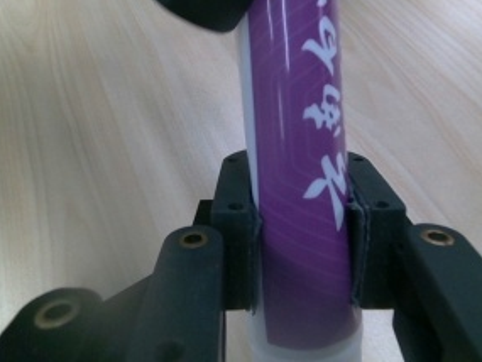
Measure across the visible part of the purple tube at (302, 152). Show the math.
Actual size ≈ 2.0 cm
Edges: (251, 156), (344, 149)
Size in pixels = √((344 - 251)² + (156 - 149)²) = 93 px
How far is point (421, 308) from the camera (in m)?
0.063
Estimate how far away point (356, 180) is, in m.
0.087
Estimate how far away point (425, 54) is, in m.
0.225
